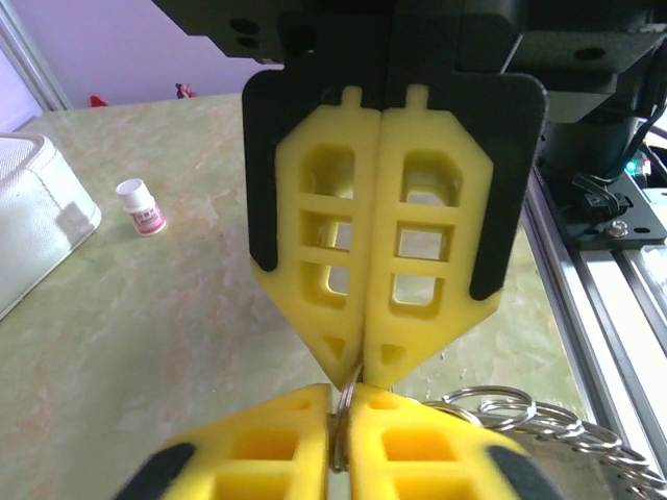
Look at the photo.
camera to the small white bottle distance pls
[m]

0.394 metres.

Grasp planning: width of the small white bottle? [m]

About 0.027 metres, judging by the image.

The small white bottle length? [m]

Around 0.057 metres long.

